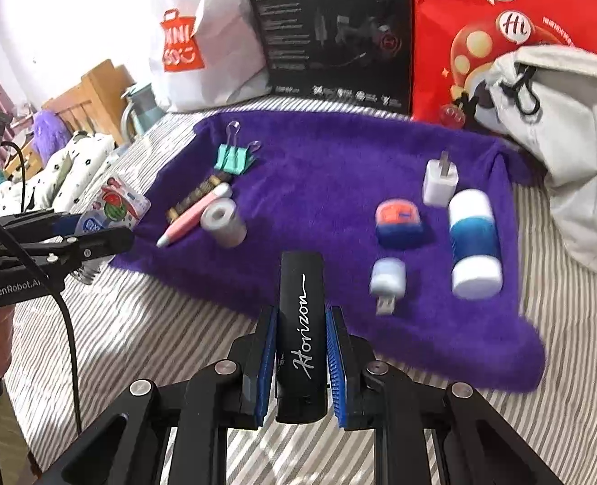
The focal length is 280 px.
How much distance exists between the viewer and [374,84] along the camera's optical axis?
300mm

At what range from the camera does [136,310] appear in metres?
0.218

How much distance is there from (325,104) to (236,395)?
37.6 centimetres

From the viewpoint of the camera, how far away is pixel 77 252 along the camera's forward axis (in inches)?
5.19

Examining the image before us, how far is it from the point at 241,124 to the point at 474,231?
10.91 inches

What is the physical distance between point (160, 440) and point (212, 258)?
182 mm

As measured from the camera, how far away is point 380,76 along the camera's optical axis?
0.943 ft

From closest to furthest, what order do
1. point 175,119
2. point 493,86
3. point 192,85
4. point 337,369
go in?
point 337,369 → point 493,86 → point 192,85 → point 175,119

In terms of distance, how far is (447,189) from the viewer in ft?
0.664

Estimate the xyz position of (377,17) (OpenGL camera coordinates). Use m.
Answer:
(0.086, 0.248, -0.224)

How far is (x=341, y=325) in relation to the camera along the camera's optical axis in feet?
0.332

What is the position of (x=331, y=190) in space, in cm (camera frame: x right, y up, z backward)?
(3.0, 4.7, -24.9)

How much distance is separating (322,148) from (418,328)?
0.214 m

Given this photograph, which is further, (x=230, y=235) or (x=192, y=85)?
(x=192, y=85)

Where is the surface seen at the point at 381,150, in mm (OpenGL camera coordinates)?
(85, 94, -266)

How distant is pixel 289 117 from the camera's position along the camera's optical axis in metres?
0.290

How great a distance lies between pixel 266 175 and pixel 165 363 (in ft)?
0.653

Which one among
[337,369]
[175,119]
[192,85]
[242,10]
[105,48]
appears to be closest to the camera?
[337,369]

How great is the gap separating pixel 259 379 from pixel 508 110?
26.5cm

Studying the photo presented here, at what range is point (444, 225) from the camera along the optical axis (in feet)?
0.679

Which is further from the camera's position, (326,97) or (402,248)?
(326,97)

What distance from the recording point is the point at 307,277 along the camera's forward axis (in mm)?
125

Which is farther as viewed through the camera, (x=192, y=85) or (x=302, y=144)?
(x=192, y=85)
